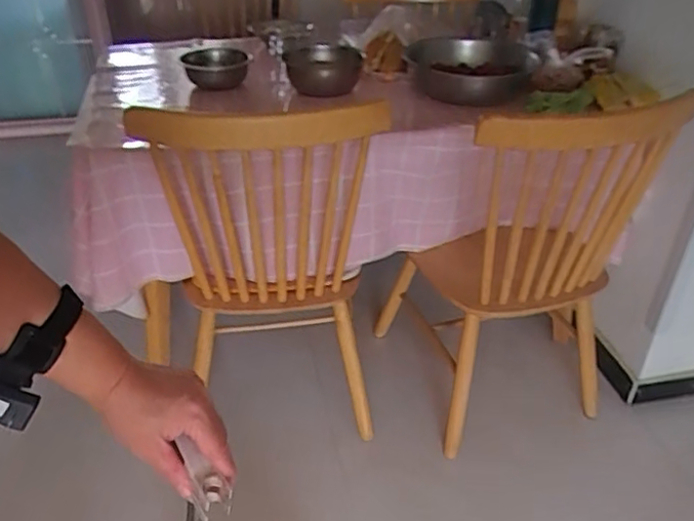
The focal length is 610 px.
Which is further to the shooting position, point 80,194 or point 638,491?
point 638,491

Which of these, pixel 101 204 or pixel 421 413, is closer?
pixel 101 204

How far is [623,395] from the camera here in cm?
161.7

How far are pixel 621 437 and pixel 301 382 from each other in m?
0.832

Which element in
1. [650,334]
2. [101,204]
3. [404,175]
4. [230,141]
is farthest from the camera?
[650,334]

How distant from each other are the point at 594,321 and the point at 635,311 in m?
0.099

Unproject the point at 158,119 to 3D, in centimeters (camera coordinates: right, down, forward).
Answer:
(-32.0, -23.9, 103.5)

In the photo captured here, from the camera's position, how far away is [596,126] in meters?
1.041

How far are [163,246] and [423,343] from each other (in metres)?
0.721

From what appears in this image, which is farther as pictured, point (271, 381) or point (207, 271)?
point (271, 381)

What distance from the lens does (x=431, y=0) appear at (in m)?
2.296

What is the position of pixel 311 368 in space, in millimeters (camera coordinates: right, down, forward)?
(-92, 275, 1557)

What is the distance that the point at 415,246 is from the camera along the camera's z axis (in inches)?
58.37

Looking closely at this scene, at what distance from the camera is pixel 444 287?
1.510 metres

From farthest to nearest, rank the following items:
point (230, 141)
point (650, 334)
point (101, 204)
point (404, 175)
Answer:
point (650, 334), point (404, 175), point (101, 204), point (230, 141)

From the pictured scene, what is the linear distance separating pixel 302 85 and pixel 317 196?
343mm

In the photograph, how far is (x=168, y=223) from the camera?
4.121 ft

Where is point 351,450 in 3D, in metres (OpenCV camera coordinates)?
(0.010, 0.460, 1.484)

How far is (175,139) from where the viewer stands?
104.6cm

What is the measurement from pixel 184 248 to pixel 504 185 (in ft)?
2.346

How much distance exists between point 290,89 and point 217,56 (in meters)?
0.216

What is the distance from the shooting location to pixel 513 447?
1.632 m

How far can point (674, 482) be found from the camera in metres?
1.535
